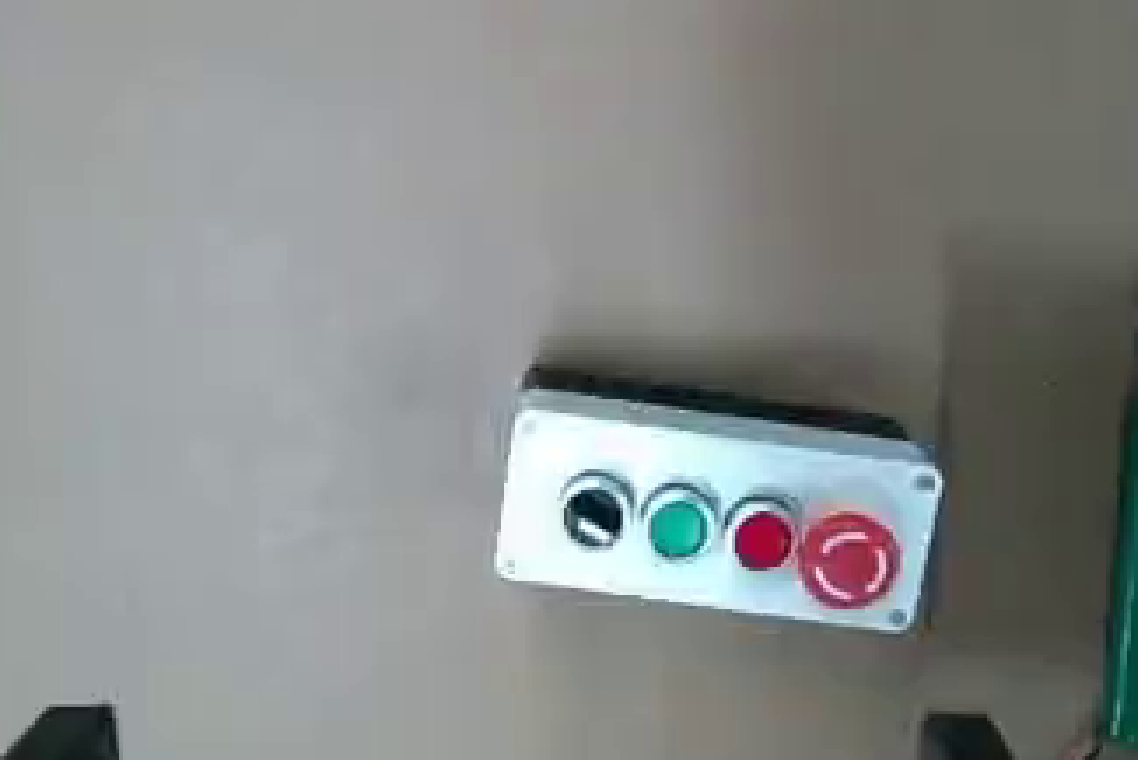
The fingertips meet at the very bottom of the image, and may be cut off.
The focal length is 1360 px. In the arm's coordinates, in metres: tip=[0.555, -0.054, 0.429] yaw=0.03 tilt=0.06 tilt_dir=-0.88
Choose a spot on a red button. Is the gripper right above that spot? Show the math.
Red button: pixel (849, 569)
Going straight down, the gripper lands at: (563, 239)
Offset right in the picture ≈ 0.109 m
Offset up in the picture ≈ -0.116 m
Picture right, in the arm's axes = (cos(yaw), sin(yaw)) = (cos(0.03), sin(0.03)) = (1.000, 0.030)
Picture up, in the arm's axes = (-sin(yaw), cos(yaw)) = (-0.030, 1.000)
Move = offset right × picture right + offset up × picture up = 0.109 × (1.000, 0.030) + (-0.116) × (-0.030, 1.000) = (0.112, -0.113) m
Target = tip + move = (0.555, -0.054) + (0.112, -0.113) = (0.667, -0.167) m
Distance to move = √(0.112² + (-0.113)²) = 0.159 m
Lined up (within 0.02 m)? 0.159 ≥ 0.02, so no
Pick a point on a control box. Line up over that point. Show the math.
Control box: pixel (653, 492)
Going straight down, the gripper lands at: (563, 239)
Offset right in the picture ≈ 0.034 m
Offset up in the picture ≈ -0.091 m
Picture right, in the arm's axes = (cos(yaw), sin(yaw)) = (cos(0.03), sin(0.03)) = (1.000, 0.030)
Picture up, in the arm's axes = (-sin(yaw), cos(yaw)) = (-0.030, 1.000)
Move = offset right × picture right + offset up × picture up = 0.034 × (1.000, 0.030) + (-0.091) × (-0.030, 1.000) = (0.037, -0.090) m
Target = tip + move = (0.555, -0.054) + (0.037, -0.090) = (0.592, -0.144) m
Distance to move = √(0.037² + (-0.090)²) = 0.097 m
Lined up already (within 0.02 m)? 0.097 ≥ 0.02, so no
